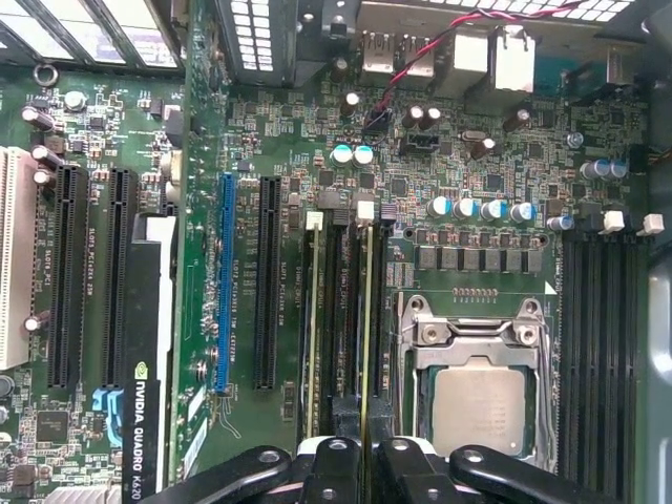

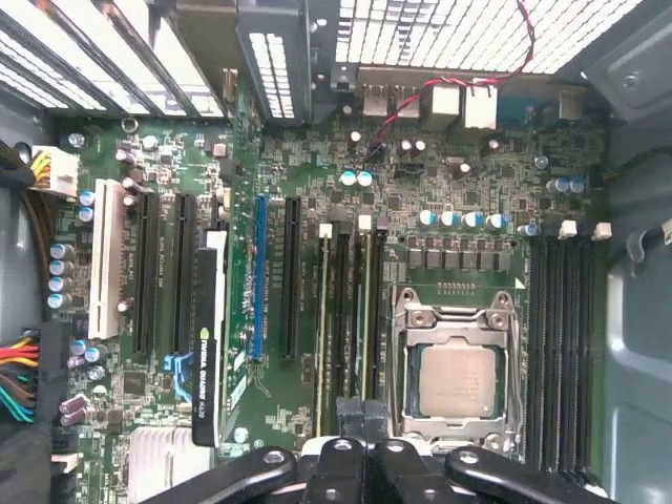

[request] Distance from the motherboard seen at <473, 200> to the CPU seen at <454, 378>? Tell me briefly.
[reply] Just about 0.103 m.
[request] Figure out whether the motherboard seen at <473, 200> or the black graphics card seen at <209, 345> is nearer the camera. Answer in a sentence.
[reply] The black graphics card is closer.
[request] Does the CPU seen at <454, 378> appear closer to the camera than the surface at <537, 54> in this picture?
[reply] nope
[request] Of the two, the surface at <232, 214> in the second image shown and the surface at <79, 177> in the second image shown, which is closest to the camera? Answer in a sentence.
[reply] I'd say the surface at <232, 214> in the second image shown.
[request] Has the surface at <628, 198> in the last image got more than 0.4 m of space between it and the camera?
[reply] nope
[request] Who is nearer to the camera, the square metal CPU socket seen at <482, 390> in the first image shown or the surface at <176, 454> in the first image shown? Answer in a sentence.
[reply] It's the surface at <176, 454> in the first image shown.
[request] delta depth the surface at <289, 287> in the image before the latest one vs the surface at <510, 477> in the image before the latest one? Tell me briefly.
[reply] Approximately 0.086 m.
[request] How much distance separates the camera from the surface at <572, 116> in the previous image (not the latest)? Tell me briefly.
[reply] 0.203 m.
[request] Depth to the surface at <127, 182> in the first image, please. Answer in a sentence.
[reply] The surface at <127, 182> in the first image sits about 0.168 m away.
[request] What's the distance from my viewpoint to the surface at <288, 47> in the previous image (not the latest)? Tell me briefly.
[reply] Roughly 0.155 m from the viewpoint.
